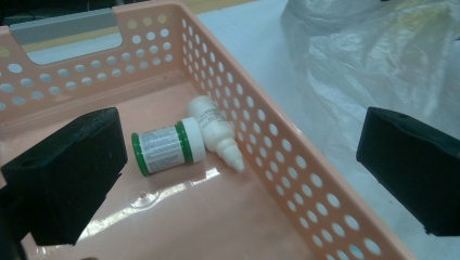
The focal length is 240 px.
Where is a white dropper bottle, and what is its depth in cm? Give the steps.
Location: (217, 132)
Endpoints: (199, 96), (237, 171)
Size in the image = sqrt((237 - 199)^2 + (171 - 96)^2) = 84 px
Real size ≈ 8.0 cm
Depth = focal length * real size / size in the image = 240 * 8.0 / 84 = 22.9 cm
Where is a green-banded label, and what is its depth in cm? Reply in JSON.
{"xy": [167, 145], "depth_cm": 19.2}
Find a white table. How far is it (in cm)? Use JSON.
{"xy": [260, 33], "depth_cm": 35.4}
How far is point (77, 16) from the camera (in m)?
0.21
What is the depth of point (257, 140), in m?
0.19
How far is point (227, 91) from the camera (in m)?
0.21
